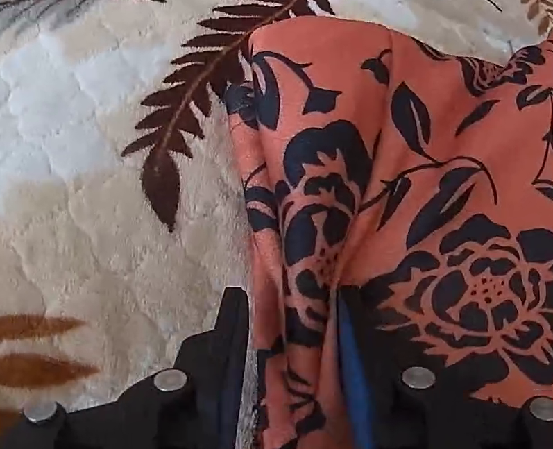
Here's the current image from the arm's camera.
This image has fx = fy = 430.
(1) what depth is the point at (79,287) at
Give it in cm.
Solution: roughly 13.4 centimeters
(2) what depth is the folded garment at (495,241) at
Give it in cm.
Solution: roughly 13.5 centimeters
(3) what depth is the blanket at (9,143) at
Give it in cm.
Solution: roughly 14.7 centimeters
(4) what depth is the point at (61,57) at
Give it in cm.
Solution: roughly 17.0 centimeters
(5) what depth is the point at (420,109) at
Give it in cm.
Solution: roughly 15.6 centimeters
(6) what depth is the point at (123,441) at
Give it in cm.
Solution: roughly 6.4 centimeters
